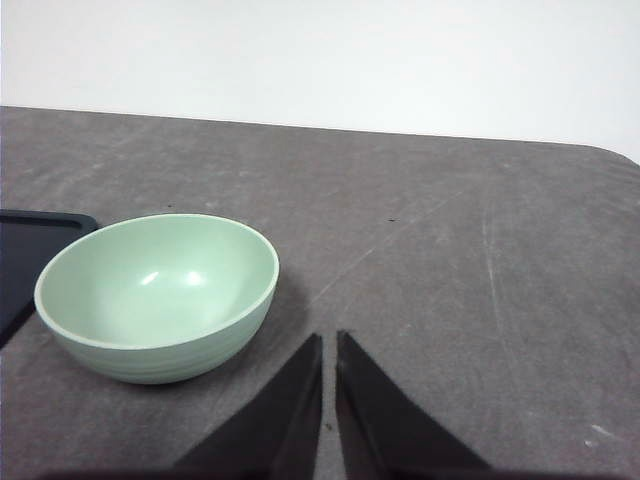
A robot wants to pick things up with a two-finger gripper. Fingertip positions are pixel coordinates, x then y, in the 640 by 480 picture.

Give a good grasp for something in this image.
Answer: [[7, 339], [121, 313]]

